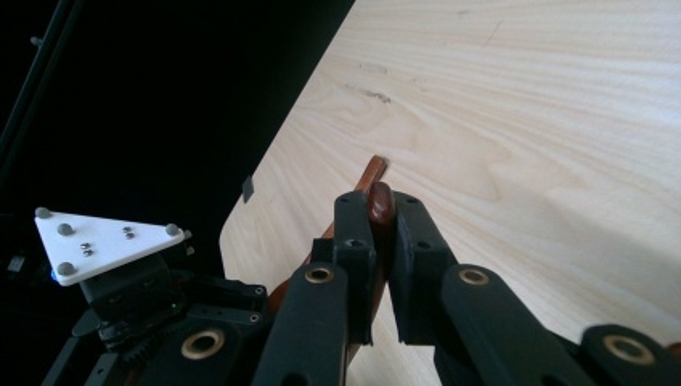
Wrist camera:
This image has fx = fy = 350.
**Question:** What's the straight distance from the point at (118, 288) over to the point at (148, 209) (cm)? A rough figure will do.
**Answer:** Close to 93 centimeters.

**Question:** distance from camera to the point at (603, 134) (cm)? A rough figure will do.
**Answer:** I'd estimate 15 centimeters.

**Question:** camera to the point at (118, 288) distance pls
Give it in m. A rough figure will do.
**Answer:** I'd estimate 0.19 meters.

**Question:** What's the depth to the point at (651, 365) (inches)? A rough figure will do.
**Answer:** 2 inches, roughly.

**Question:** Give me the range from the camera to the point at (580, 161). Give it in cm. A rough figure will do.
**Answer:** The camera is 15 centimeters from the point at (580, 161).

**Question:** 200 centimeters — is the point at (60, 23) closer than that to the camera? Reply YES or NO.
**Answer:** YES

